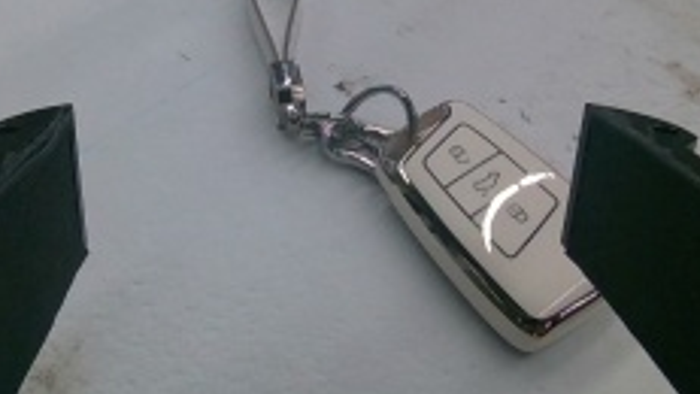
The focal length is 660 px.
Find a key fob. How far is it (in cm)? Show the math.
Pixel: (477, 195)
Opposite edges: (419, 121), (580, 322)
Span in pixels = sqrt((580 - 419)^2 + (322 - 121)^2) = 258 px
Real span ≈ 6.4 cm
Distance from the camera = focal length * real span / span in pixels = 660 * 6.4 / 258 = 16.4 cm
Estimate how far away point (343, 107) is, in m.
0.210
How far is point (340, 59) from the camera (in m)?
0.227
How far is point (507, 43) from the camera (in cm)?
23.2
